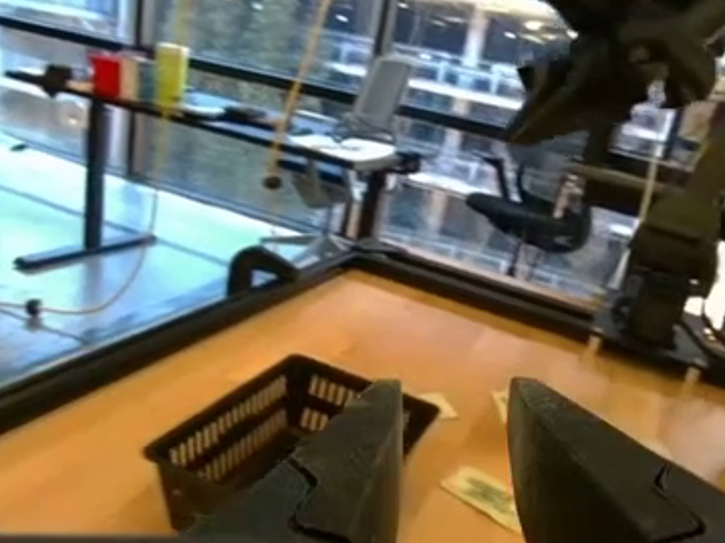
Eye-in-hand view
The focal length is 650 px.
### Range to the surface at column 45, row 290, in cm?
Roughly 262.8 centimetres from the viewpoint.

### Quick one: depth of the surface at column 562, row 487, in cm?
Maybe 8.1 centimetres.

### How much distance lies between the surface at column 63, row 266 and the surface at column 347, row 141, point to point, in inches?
Estimated: 55.0 inches.

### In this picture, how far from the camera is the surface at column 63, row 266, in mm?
Close to 2876 millimetres.

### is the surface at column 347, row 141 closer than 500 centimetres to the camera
Yes

